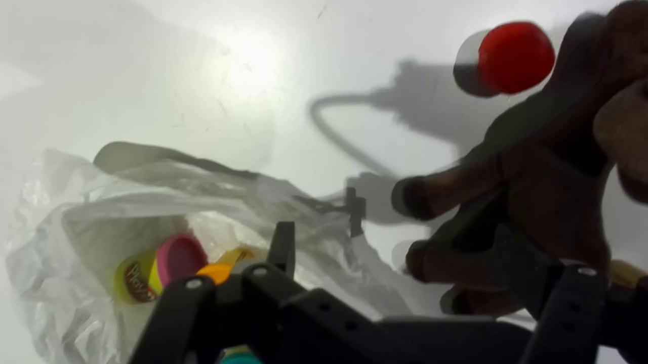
How far away does the pink-lidded cup at (181, 257) sit from the point where this was shot? (in millimetres) Format: JSON Answer: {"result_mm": 283}
Depth to the point at (219, 75), please. (in millimetres) Format: JSON Answer: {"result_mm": 278}
If I'm looking through this camera, how far away is the point at (469, 322)? (in millimetres) Format: JSON Answer: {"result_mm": 97}
Calculate the distance from the point at (96, 65) to the pink-lidded cup at (181, 257). (in millimetres) Format: JSON Answer: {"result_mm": 159}
Estimate depth: the point at (149, 119). (in millimetres) Format: JSON Answer: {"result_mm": 289}
Compute the depth of the point at (96, 65) in camera coordinates. (in millimetres) Format: JSON Answer: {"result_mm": 280}
